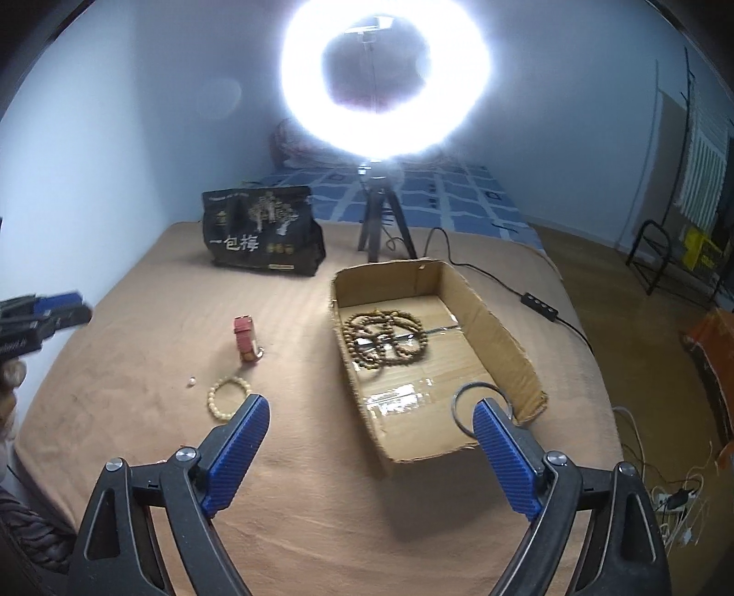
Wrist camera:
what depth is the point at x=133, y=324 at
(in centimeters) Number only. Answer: 37.3
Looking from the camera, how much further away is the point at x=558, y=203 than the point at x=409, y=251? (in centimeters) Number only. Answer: 91.0
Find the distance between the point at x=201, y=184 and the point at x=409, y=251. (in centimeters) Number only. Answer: 71.1
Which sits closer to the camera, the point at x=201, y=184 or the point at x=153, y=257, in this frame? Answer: point at x=153, y=257
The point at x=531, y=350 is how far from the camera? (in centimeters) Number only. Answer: 34.7
